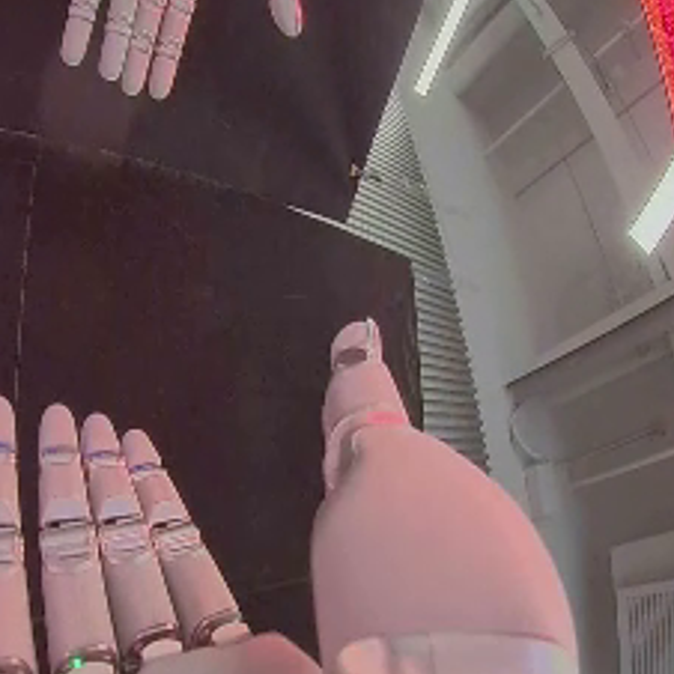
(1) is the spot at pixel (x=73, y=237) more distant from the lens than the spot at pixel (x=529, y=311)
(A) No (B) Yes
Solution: (A)
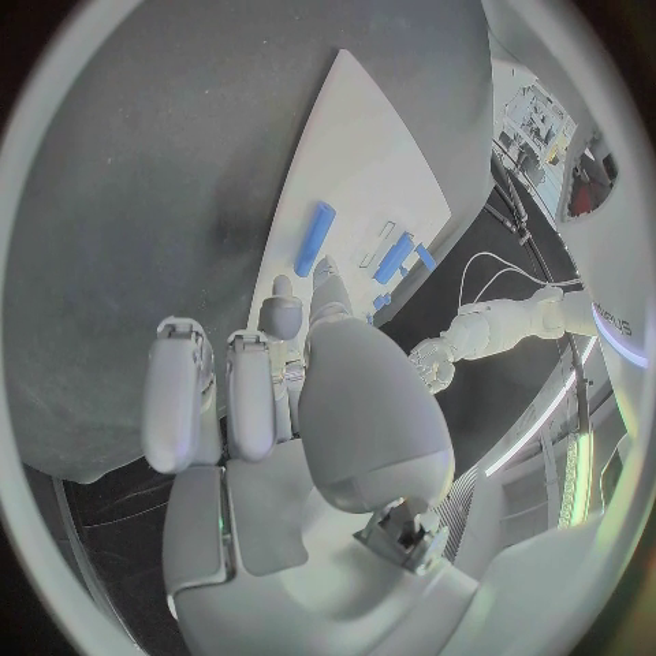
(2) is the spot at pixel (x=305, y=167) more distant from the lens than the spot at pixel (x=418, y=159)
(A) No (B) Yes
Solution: (A)
